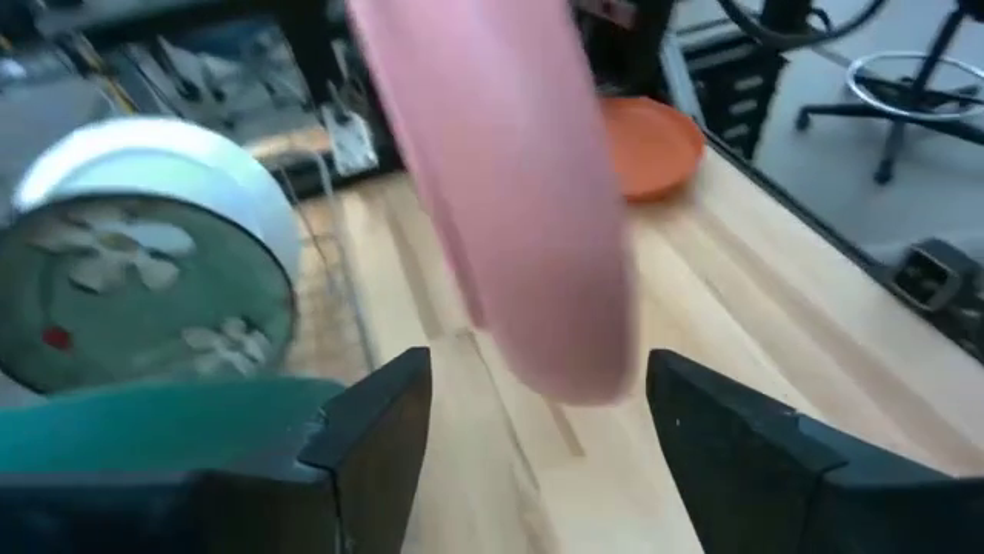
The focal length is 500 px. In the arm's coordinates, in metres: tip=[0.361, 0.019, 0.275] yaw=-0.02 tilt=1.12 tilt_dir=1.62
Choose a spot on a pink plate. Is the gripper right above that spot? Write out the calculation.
Pink plate: at (477, 60)
Spot straight below the gripper: below the image
Gap right in the image ≈ -0.006 m
Gap up in the image ≈ 0.028 m
Image right, in the arm's axes = (cos(yaw), sin(yaw)) = (cos(-0.02), sin(-0.02)) = (1.000, -0.020)
Image up, in the arm's axes = (-sin(yaw), cos(yaw)) = (0.020, 1.000)
Move = gap right · image right + gap up · image up = -0.006 · (1.000, -0.020) + 0.028 · (0.020, 1.000) = (-0.005, 0.028) m
Goal = tip + move = (0.361, 0.019) + (-0.005, 0.028) = (0.356, 0.047) m
Distance to move = √((-0.005)² + 0.028²) = 0.028 m
Lined up (within 0.02 m)? 0.028 ≥ 0.02, so no
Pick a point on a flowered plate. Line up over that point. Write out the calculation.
Flowered plate: at (148, 294)
Spot straight below the gripper: below the image
Gap right in the image ≈ -0.304 m
Gap up in the image ≈ 0.192 m
Image right, in the arm's axes = (cos(yaw), sin(yaw)) = (cos(-0.02), sin(-0.02)) = (1.000, -0.020)
Image up, in the arm's axes = (-sin(yaw), cos(yaw)) = (0.020, 1.000)
Move = gap right · image right + gap up · image up = -0.304 · (1.000, -0.020) + 0.192 · (0.020, 1.000) = (-0.300, 0.198) m
Goal = tip + move = (0.361, 0.019) + (-0.300, 0.198) = (0.061, 0.217) m
Distance to move = √((-0.300)² + 0.198²) = 0.359 m
Lined up to begin with (within 0.02 m)? 0.359 ≥ 0.02, so no
